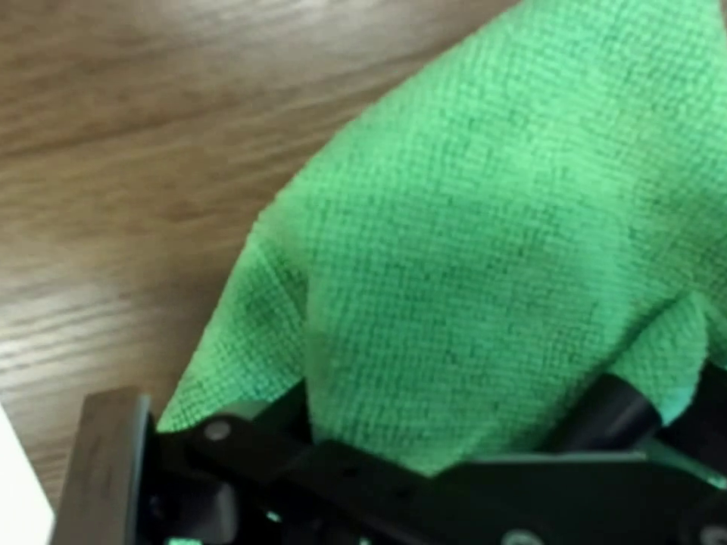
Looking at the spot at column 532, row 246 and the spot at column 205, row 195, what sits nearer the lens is the spot at column 532, row 246.
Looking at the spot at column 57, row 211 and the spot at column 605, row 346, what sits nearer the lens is the spot at column 605, row 346.
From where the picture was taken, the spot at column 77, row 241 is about eighteen centimetres away.
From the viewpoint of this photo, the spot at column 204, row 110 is seventeen centimetres away.
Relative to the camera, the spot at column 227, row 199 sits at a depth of seventeen centimetres.
